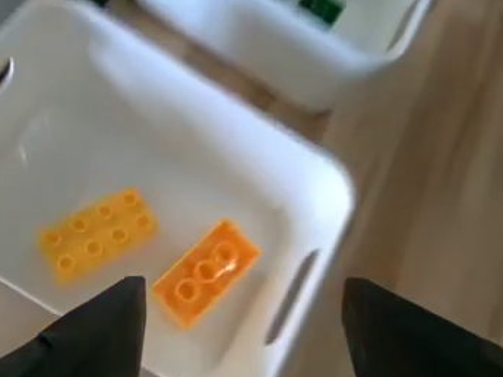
1. Is my end effector aligned on the orange block @ [214, 265] inside 3.3 centimeters? Reply YES or NO.
NO
2. Estimate how much forward motion is left before the fingertips draw level with the yellow-orange block @ [87, 238].
The approach-axis offset between the TCP and the yellow-orange block @ [87, 238] is 14.8 centimeters.
3. Guess how far the orange block @ [214, 265] is from the lens.
From the lens, the orange block @ [214, 265] is about 27.4 centimeters away.
